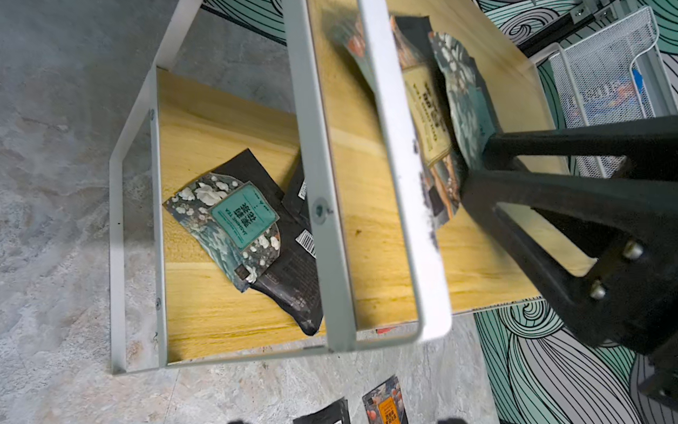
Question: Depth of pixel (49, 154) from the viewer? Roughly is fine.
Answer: about 35 cm

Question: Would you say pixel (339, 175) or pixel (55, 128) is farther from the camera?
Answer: pixel (55, 128)

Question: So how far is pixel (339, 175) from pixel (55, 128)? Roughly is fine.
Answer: about 38 cm

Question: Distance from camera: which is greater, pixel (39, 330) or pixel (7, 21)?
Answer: pixel (7, 21)

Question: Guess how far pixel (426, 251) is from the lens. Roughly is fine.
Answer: about 9 cm

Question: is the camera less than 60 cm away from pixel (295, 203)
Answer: yep

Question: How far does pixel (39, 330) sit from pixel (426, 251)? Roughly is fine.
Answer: about 36 cm

